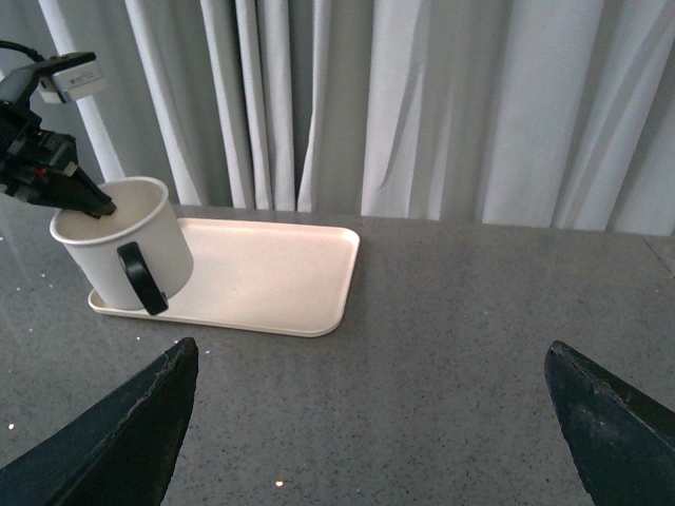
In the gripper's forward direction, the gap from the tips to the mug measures 0.219m.
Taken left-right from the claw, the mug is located 0.176m left.
